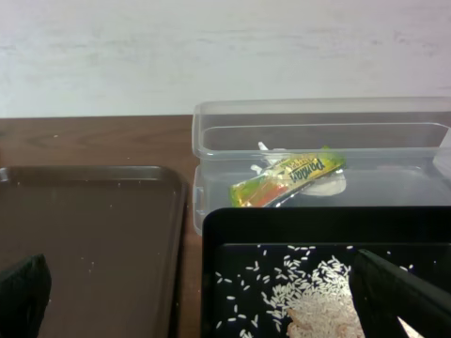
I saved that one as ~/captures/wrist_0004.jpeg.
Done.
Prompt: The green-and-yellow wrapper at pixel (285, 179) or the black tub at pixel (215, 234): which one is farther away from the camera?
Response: green-and-yellow wrapper

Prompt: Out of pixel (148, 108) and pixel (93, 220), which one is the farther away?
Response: pixel (148, 108)

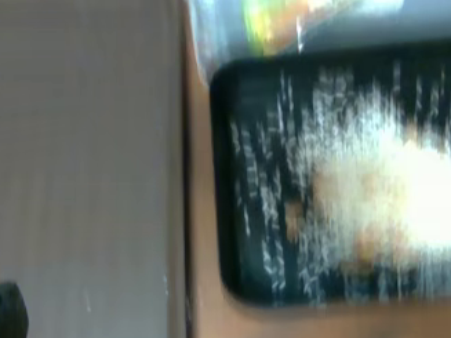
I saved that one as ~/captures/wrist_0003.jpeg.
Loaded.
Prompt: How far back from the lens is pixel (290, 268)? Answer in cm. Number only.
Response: 30.9

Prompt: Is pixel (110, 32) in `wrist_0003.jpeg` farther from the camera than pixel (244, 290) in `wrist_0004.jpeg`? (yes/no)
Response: Yes

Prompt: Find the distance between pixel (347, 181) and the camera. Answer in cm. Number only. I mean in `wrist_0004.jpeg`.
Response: 35.4

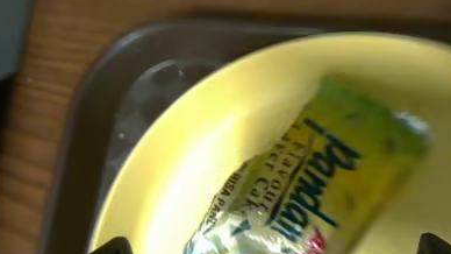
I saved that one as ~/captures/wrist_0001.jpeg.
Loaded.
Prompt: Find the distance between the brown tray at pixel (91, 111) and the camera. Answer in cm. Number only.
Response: 18.4

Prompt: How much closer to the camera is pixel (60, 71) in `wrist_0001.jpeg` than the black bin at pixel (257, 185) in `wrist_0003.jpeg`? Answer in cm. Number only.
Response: 13.1

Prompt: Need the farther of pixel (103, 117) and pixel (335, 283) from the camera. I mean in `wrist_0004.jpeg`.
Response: pixel (103, 117)

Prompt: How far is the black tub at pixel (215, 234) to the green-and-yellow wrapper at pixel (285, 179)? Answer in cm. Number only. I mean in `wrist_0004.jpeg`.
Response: 10.8

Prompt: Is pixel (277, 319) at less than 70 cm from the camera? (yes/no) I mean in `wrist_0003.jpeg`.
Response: Yes

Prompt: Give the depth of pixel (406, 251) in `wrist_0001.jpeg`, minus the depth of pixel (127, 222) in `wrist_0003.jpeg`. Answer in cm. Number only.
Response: -21.1

